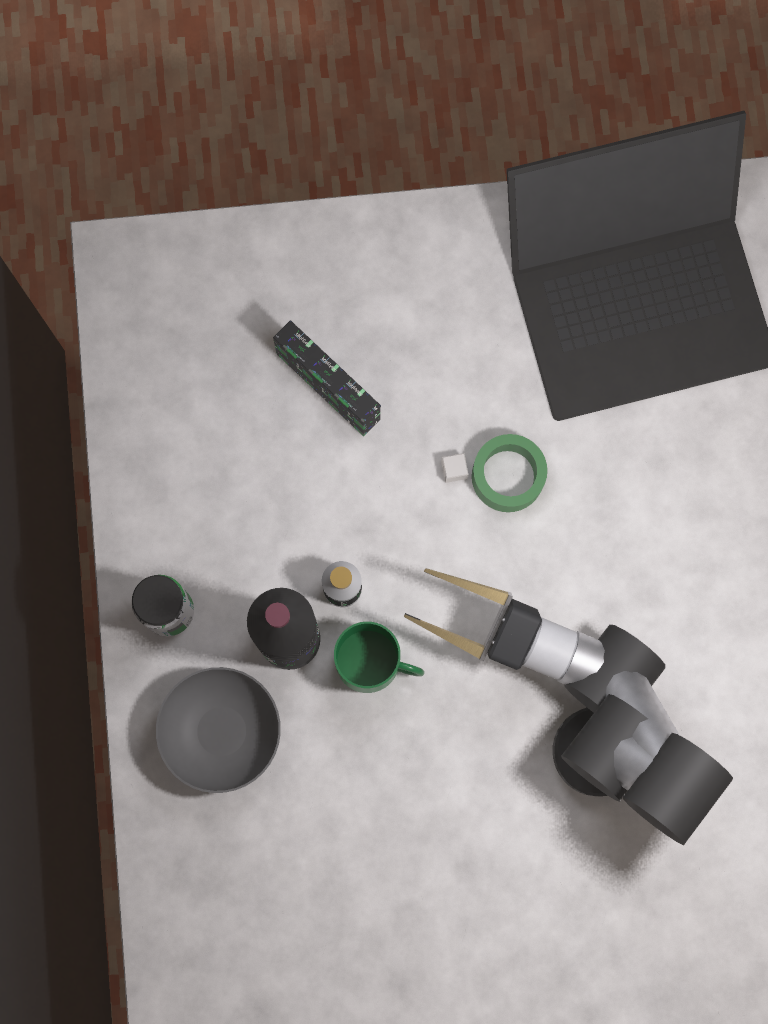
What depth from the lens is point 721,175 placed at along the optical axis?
2367mm

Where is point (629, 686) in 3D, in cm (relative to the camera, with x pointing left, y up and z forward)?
(-32.3, -23.0, 216.4)

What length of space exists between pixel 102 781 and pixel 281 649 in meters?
1.032

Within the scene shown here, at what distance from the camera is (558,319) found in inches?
95.40

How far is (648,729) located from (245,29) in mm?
1803

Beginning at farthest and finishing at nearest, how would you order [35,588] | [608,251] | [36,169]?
[36,169] > [35,588] > [608,251]

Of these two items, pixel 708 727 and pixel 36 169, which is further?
pixel 36 169

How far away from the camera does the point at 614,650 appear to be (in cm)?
219.7

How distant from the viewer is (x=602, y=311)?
7.959ft

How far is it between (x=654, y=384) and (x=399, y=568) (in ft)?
1.513

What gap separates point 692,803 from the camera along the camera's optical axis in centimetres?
202.5

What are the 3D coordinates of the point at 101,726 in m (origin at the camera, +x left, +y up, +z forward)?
(0.519, -0.394, 3.026)

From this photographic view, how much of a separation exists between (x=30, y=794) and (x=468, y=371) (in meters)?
0.898

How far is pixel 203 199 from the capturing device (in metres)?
3.203

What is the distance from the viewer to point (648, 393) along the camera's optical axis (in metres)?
2.406

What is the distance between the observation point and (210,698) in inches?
91.72

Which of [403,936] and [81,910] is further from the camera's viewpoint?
[81,910]
